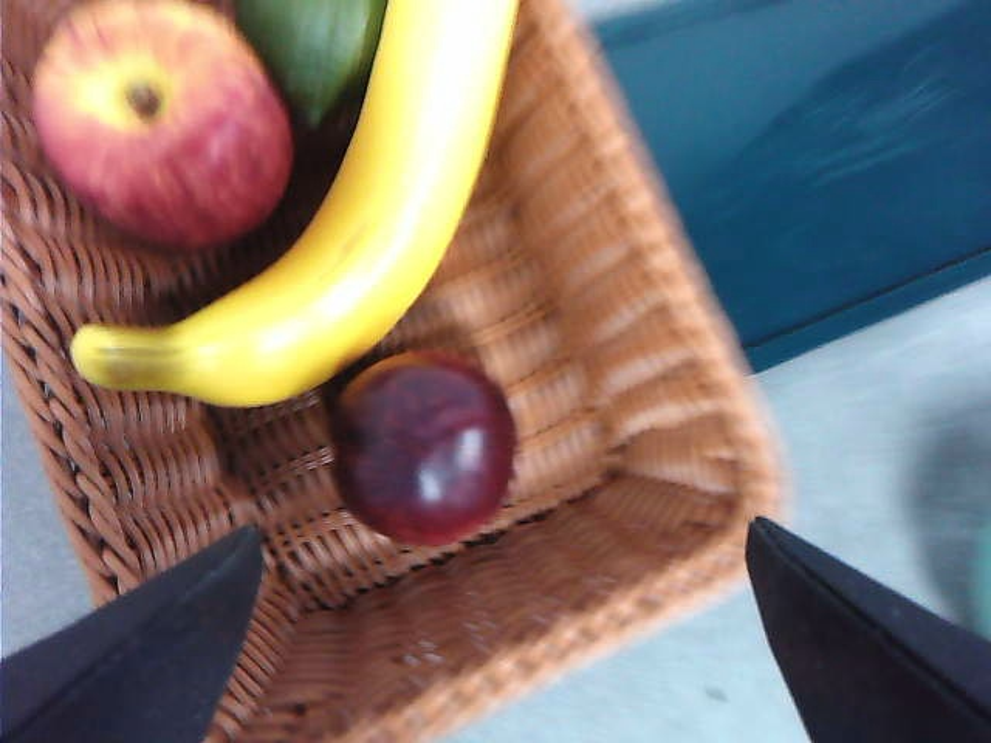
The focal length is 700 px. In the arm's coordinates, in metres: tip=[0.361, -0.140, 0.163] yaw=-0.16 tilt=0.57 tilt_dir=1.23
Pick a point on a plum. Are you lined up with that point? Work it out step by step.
Plum: at (421, 446)
Going straight down, the gripper lands at: (479, 531)
Error right in the picture ≈ -0.018 m
Error up in the picture ≈ 0.024 m
Picture right, in the arm's axes = (cos(yaw), sin(yaw)) = (cos(-0.16), sin(-0.16)) = (0.987, -0.159)
Picture up, in the arm's axes = (-sin(yaw), cos(yaw)) = (0.159, 0.987)
Move = error right · picture right + error up · picture up = -0.018 · (0.987, -0.159) + 0.024 · (0.159, 0.987) = (-0.014, 0.027) m
Goal = tip + move = (0.361, -0.140) + (-0.014, 0.027) = (0.347, -0.113) m
Length of the move = √((-0.014)² + 0.027²) = 0.030 m
Lined up (within 0.02 m)? 0.030 ≥ 0.02, so no
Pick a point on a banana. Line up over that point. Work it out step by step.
Banana: at (349, 232)
Going straight down, the gripper lands at: (479, 531)
Error right in the picture ≈ -0.041 m
Error up in the picture ≈ 0.093 m
Picture right, in the arm's axes = (cos(yaw), sin(yaw)) = (cos(-0.16), sin(-0.16)) = (0.987, -0.159)
Picture up, in the arm's axes = (-sin(yaw), cos(yaw)) = (0.159, 0.987)
Move = error right · picture right + error up · picture up = -0.041 · (0.987, -0.159) + 0.093 · (0.159, 0.987) = (-0.026, 0.098) m
Goal = tip + move = (0.361, -0.140) + (-0.026, 0.098) = (0.335, -0.042) m
Length of the move = √((-0.026)² + 0.098²) = 0.101 m
Already lined up (within 0.02 m)? 0.101 ≥ 0.02, so no
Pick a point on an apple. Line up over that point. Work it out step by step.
Apple: at (160, 123)
Going straight down, the gripper lands at: (479, 531)
Error right in the picture ≈ -0.090 m
Error up in the picture ≈ 0.111 m
Picture right, in the arm's axes = (cos(yaw), sin(yaw)) = (cos(-0.16), sin(-0.16)) = (0.987, -0.159)
Picture up, in the arm's axes = (-sin(yaw), cos(yaw)) = (0.159, 0.987)
Move = error right · picture right + error up · picture up = -0.090 · (0.987, -0.159) + 0.111 · (0.159, 0.987) = (-0.071, 0.124) m
Goal = tip + move = (0.361, -0.140) + (-0.071, 0.124) = (0.290, -0.016) m
Length of the move = √((-0.071)² + 0.124²) = 0.143 m
Already lined up (within 0.02 m)? 0.143 ≥ 0.02, so no
